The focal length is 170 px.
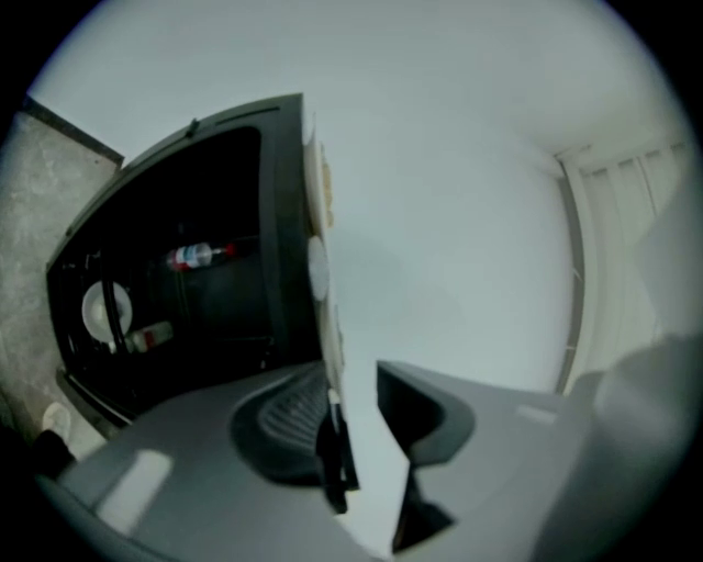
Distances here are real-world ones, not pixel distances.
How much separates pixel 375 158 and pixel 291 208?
469mm

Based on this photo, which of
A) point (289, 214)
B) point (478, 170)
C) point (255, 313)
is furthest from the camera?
point (478, 170)

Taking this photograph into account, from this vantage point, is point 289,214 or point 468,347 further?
point 468,347

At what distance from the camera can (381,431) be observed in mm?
546

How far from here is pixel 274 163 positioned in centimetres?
9.9

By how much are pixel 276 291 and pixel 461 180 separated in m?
0.676

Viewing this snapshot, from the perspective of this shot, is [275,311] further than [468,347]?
No

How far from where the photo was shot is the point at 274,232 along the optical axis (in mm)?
105

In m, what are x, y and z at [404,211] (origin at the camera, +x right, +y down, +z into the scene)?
(0.157, -0.209, 0.460)

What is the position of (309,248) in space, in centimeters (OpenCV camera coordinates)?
(-3.3, -2.5, 12.5)

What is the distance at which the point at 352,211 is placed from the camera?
0.443 meters

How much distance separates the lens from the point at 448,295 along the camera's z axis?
509 mm

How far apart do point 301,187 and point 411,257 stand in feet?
1.397

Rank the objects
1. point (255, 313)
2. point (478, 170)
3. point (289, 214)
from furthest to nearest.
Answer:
point (478, 170), point (255, 313), point (289, 214)

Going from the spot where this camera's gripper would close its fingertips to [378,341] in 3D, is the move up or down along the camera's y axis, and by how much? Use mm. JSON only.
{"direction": "down", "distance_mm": 135}

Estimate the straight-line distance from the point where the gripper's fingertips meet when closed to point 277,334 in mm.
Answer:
72

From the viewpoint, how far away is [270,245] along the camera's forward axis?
10.6cm

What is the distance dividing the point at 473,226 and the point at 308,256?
62.3 centimetres

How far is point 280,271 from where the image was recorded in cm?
11.1

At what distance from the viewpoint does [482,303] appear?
540 millimetres

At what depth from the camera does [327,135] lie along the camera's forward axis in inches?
15.96

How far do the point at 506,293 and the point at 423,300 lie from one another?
1.473ft

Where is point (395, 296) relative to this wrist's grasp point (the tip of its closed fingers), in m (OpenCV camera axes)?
(0.123, -0.006, 0.374)

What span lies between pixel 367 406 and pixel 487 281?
65.0 cm

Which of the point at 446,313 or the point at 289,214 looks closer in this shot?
the point at 289,214

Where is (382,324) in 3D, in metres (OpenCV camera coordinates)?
(0.093, 0.131, 0.488)

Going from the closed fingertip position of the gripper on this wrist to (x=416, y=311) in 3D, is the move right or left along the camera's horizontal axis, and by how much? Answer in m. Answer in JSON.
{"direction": "right", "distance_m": 0.196}
